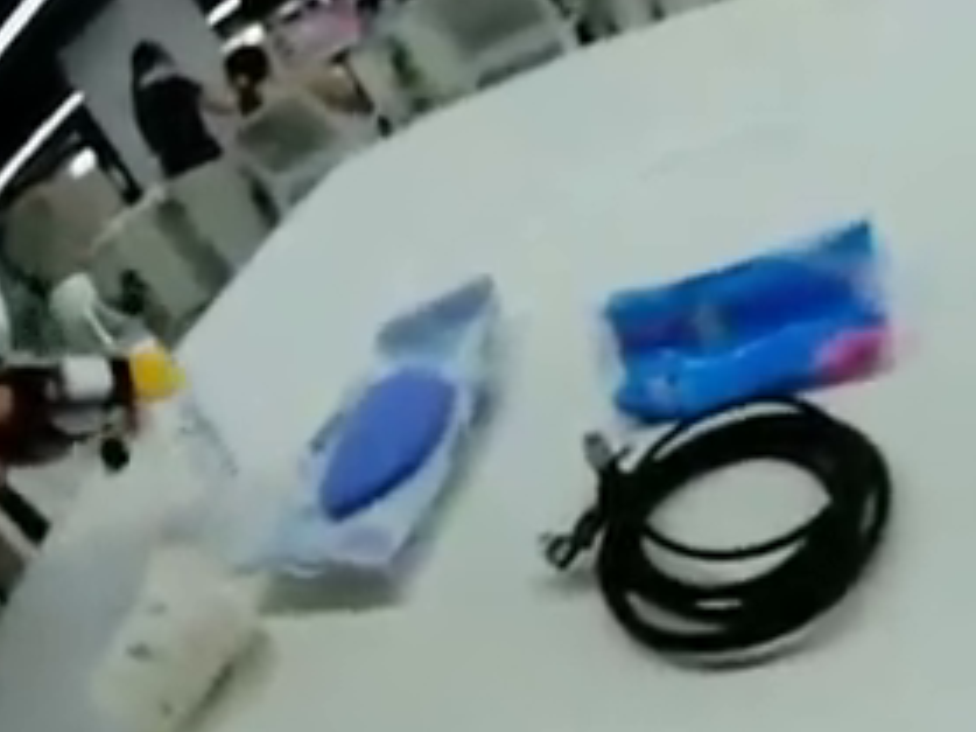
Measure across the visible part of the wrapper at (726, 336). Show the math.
Real size ≈ 13.3 cm
Opposite edges: (614, 369), (887, 291)
Size in the image = √((887 - 614)² + (369 - 291)²) = 284 px
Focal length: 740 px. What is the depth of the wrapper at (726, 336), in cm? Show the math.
Distance = focal length · real size / size in the image = 740 · 13.3 / 284 = 34.7 cm
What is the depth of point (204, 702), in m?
0.323
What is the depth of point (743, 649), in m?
0.228
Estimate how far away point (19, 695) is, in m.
0.415
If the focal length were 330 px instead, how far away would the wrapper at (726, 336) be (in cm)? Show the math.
Distance = focal length · real size / size in the image = 330 · 13.3 / 284 = 15.5 cm
